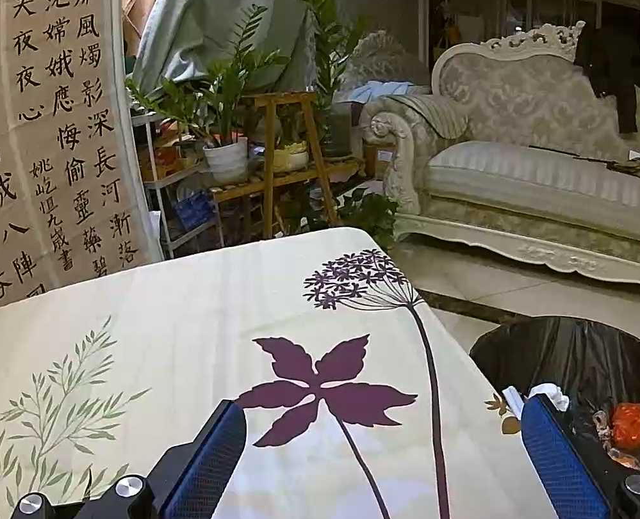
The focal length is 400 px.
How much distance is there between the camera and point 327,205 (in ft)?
4.71

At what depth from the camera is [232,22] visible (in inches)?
54.40

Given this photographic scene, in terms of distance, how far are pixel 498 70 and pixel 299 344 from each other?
210.9 cm

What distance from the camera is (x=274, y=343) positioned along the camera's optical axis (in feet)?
1.08

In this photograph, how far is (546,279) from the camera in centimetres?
147.6

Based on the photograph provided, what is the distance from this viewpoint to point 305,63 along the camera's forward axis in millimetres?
1671

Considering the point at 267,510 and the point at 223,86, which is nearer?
the point at 267,510

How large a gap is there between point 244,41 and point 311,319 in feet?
3.92

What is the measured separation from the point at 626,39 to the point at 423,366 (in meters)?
2.30

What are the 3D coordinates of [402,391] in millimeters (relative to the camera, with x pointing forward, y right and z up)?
(262, 57, -94)

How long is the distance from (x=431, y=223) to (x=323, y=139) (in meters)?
0.63

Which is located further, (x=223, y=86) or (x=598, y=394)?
(x=223, y=86)

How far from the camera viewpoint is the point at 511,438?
21.1 centimetres

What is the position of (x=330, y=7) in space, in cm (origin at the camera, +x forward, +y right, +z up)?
(116.2, -0.1, 87.3)

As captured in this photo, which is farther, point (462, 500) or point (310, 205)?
point (310, 205)

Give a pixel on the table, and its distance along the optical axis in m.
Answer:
(122, 332), 0.369 m

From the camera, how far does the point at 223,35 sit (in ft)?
4.50

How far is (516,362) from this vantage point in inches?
17.04
